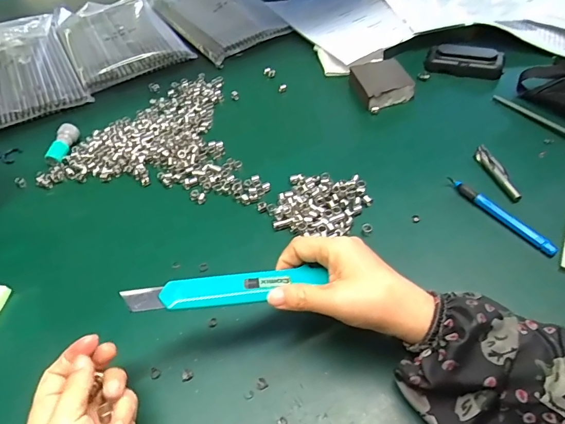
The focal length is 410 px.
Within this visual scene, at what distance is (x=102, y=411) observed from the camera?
0.940 ft

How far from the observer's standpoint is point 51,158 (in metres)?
0.536

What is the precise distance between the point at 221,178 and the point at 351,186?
6.11 inches

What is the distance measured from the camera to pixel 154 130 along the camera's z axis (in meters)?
0.565

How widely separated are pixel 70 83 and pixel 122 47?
119mm

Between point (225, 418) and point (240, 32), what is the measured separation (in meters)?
0.629

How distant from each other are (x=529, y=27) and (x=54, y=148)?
76.3 centimetres

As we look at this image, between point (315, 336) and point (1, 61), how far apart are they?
0.724 m

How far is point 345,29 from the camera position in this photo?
2.267ft

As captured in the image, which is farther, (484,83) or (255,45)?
(255,45)

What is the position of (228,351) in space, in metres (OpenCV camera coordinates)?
(-0.047, 0.121, 0.356)

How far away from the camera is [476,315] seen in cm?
27.4

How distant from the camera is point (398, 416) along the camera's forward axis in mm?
316

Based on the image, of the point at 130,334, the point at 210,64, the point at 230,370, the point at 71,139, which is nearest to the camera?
the point at 230,370

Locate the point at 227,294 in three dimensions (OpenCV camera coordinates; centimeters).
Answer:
(-4.1, 6.2, 30.6)

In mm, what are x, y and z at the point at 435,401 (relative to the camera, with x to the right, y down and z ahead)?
(110, 136, 292)

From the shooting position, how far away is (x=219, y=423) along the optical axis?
1.050 ft

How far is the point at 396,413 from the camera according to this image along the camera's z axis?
317mm

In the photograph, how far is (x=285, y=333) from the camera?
36.1 centimetres

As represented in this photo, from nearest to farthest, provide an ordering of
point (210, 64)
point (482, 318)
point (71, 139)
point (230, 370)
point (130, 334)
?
point (482, 318) < point (230, 370) < point (130, 334) < point (71, 139) < point (210, 64)

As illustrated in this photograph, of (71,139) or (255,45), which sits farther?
(255,45)

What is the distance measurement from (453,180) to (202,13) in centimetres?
58.4

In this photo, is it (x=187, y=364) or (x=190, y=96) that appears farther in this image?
(x=190, y=96)
